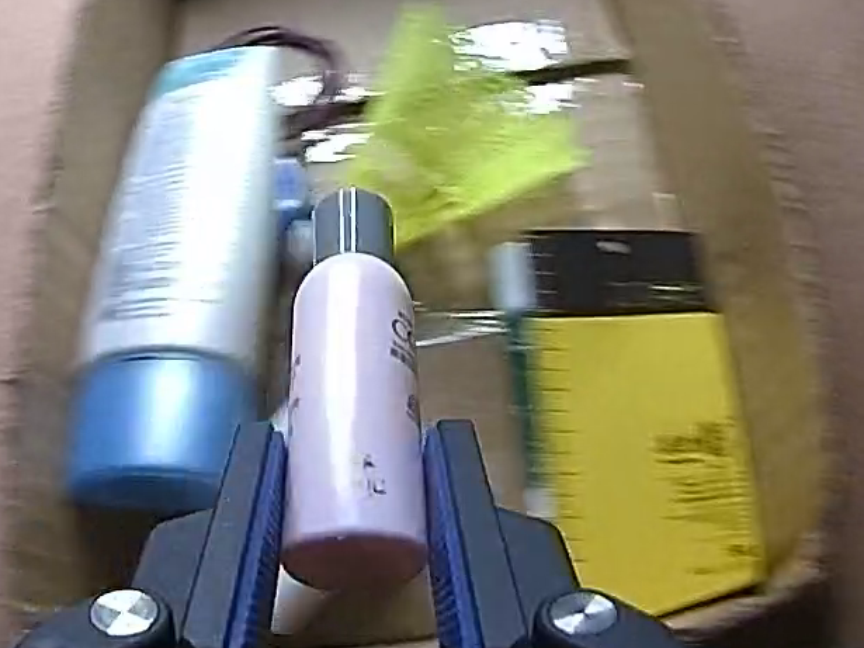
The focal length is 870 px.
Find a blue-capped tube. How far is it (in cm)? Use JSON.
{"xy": [180, 235], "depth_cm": 20.0}
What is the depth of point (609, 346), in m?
0.187
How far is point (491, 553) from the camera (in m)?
0.085
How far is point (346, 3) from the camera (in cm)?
28.3
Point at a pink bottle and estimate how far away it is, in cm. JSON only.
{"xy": [356, 390], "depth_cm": 11.6}
